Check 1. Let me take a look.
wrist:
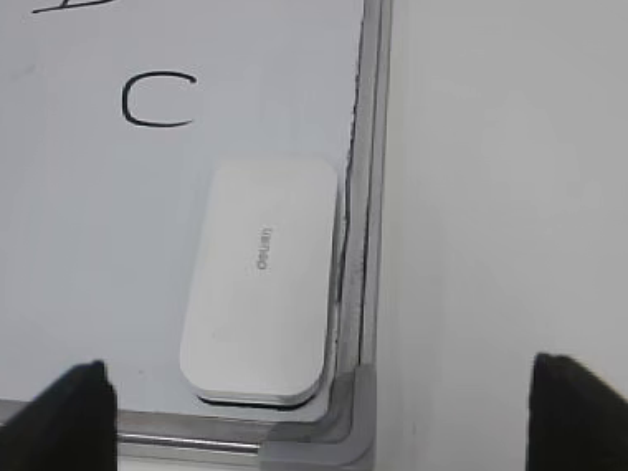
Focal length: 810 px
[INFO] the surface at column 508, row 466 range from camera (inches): 13
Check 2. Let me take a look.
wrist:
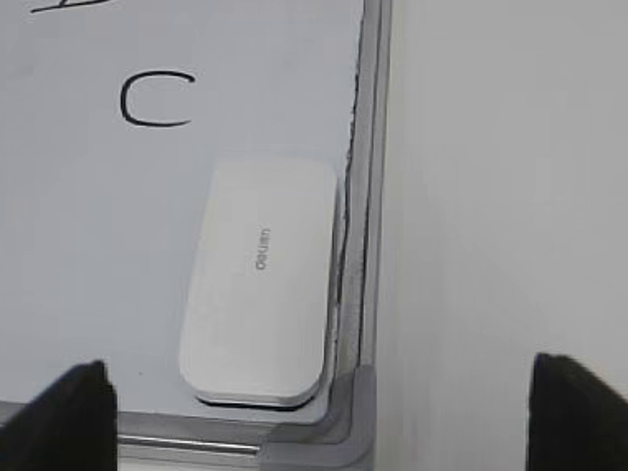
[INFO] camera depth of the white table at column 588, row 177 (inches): 17
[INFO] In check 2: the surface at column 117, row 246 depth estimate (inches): 16
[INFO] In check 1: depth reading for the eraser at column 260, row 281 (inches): 14
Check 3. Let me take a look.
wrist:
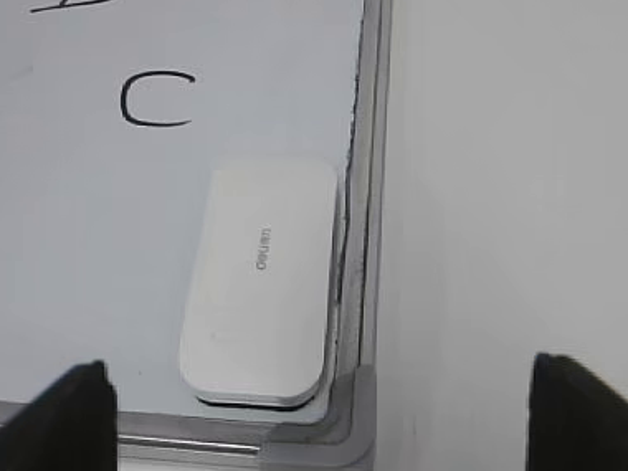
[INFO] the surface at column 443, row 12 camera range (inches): 20
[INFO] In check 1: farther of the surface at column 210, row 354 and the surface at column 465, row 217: surface at column 465, row 217
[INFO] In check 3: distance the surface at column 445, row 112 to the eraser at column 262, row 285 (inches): 7
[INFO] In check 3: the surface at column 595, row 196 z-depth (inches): 17
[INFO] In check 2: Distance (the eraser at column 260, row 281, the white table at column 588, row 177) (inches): 8
